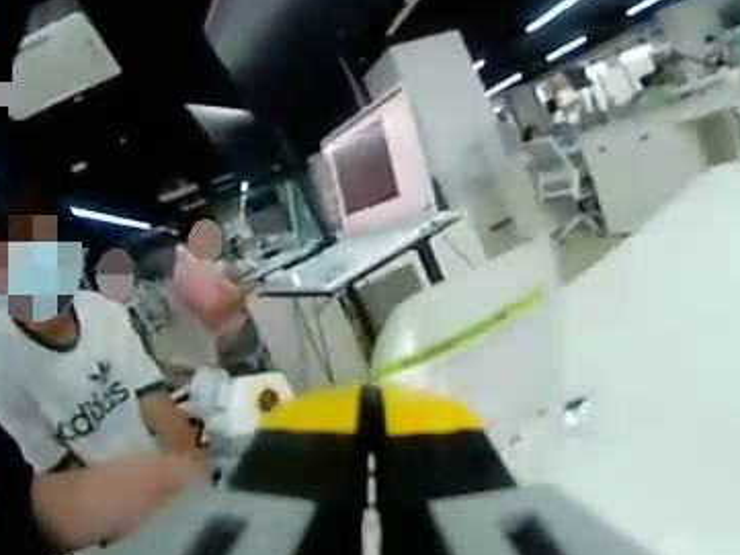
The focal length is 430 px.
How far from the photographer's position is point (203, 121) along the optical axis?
4.350 feet

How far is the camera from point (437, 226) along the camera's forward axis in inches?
27.34

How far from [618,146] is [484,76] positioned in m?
2.833

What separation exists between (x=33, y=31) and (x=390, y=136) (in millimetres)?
2222

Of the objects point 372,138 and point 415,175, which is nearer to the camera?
point 415,175

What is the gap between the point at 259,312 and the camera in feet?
6.235

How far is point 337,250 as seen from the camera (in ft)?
2.871

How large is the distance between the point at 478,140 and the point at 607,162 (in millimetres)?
2214

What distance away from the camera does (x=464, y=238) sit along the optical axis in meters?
2.099

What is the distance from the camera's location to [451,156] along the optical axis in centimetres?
450.6

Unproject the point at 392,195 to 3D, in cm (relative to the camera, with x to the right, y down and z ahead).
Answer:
(4.2, -15.0, 78.1)

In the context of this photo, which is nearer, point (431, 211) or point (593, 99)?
point (431, 211)

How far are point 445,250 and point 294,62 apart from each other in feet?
4.769

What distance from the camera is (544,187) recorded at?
332.2cm

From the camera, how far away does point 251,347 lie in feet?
7.506

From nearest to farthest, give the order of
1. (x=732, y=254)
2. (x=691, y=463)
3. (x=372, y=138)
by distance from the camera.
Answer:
(x=691, y=463) → (x=732, y=254) → (x=372, y=138)

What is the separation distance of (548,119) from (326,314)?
13.903 ft

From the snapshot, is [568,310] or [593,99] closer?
[568,310]

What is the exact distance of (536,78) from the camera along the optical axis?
4.611 meters

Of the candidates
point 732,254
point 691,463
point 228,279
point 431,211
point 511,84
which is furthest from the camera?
point 511,84

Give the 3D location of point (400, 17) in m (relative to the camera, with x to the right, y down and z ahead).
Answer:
(0.327, -2.649, 3.824)

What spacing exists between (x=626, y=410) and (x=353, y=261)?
1.533ft

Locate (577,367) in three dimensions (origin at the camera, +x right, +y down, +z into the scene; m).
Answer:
(0.230, 0.110, 0.440)
